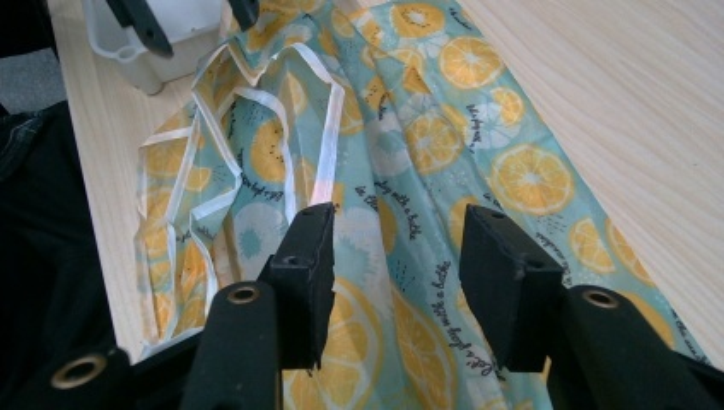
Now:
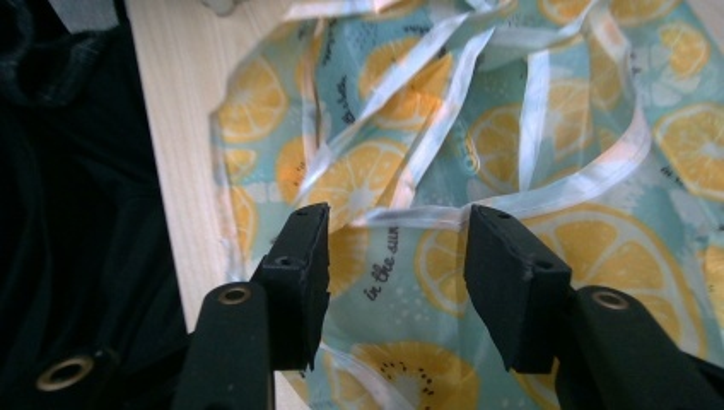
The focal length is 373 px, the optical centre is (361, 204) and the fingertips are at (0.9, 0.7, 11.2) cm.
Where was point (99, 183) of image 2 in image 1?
[40, 251]
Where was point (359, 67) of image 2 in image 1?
[251, 140]
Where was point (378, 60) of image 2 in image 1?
[264, 133]
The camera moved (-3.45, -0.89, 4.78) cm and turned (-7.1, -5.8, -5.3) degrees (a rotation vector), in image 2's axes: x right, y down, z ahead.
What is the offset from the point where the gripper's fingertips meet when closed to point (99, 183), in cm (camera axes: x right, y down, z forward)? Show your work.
Match in image 1: (40, 251)
Lens distortion: small
Corrected for the turn = (40, 251) rotated by (7.1, 5.8, 5.3) degrees = (101, 177)
Parallax in y = 177 - 183 = -6 px, too small to triangulate
Depth by eye ≈ 27.7 cm
Right of the camera ≈ -19.7 cm
Down from the camera ≈ -1.6 cm
Offset = (right, down, depth) - fingertips = (-19.7, -1.6, 27.7) - (0.9, 0.7, 11.2) = (-20.6, -2.3, 16.5) cm
Would closing now pinch that exact spot? no
